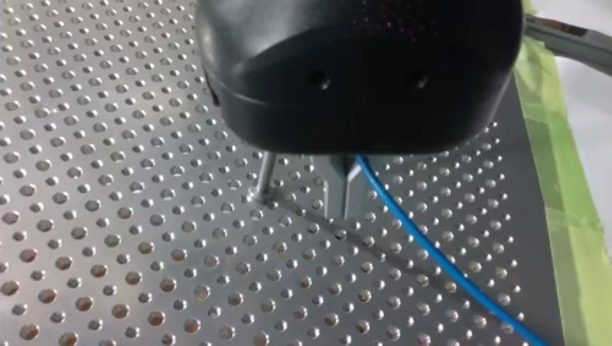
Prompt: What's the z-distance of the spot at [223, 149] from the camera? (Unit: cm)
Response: 32.2

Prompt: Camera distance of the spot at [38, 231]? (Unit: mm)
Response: 261

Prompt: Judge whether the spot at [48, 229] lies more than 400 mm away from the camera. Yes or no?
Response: No.

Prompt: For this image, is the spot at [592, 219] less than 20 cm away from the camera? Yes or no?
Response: No.

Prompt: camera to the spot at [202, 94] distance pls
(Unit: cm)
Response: 34.7

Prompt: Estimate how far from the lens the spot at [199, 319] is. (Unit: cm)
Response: 25.4

